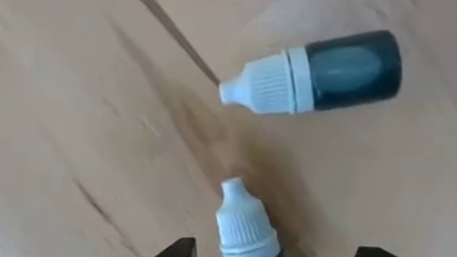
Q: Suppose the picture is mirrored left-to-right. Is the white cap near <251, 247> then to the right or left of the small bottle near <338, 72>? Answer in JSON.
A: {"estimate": "right"}
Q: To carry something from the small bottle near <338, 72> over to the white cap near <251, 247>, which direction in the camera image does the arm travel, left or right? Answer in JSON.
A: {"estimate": "left"}
